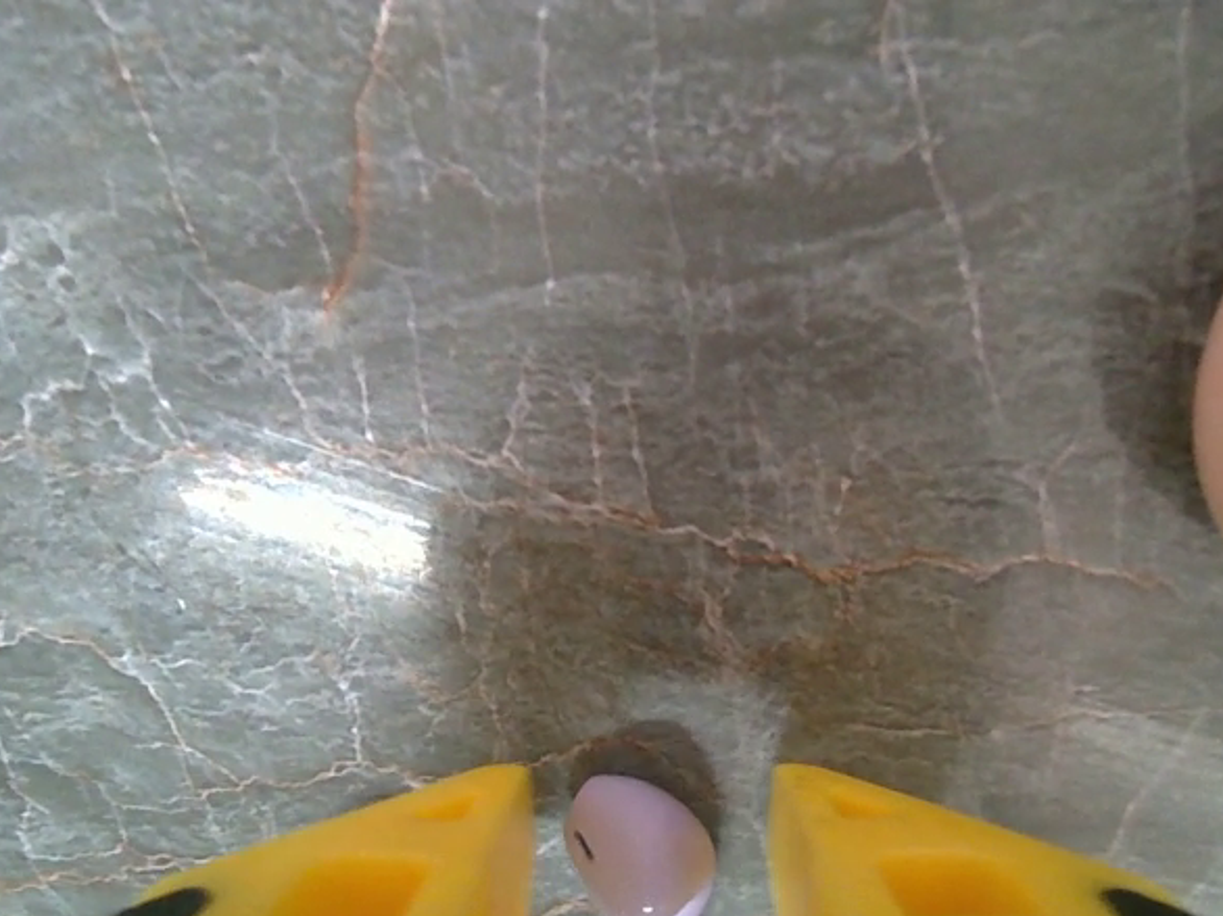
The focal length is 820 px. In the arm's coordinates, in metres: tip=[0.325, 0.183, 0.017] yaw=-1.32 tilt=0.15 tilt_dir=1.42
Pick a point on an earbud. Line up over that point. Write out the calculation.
Earbud: at (643, 854)
Going straight down, the gripper lands at: (652, 800)
Gap right in the picture ≈ 0.000 m
Gap up in the picture ≈ -0.001 m
Picture right, in the arm's axes = (cos(yaw), sin(yaw)) = (cos(-1.32), sin(-1.32)) = (0.248, -0.969)
Picture up, in the arm's axes = (-sin(yaw), cos(yaw)) = (0.969, 0.248)
Move = gap right × picture right + gap up × picture up = 0.000 × (0.248, -0.969) + (-0.001) × (0.969, 0.248) = (-0.001, 0.000) m
Goal = tip + move = (0.325, 0.183) + (-0.001, 0.000) = (0.324, 0.183) m
Length of the move = √((-0.001)² + 0.000²) = 0.001 m
Lined up before moving (within 0.02 m)? 0.001 < 0.02, so yes
